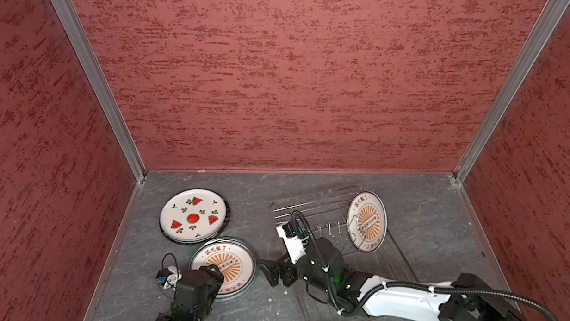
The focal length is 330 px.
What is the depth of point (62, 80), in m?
0.850
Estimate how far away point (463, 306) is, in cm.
51.8
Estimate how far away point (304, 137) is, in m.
1.160
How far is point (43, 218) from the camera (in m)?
0.775
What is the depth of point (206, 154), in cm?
122.3
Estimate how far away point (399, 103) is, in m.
1.055
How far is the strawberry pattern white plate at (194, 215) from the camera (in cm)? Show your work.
Opposite edges: (159, 215), (229, 215)
Real span ≈ 22.1 cm
Apparent span = 229 - 159 = 70 px
Distance = focal length * real span / apparent span = 330 * 22.1 / 70 = 104.2 cm
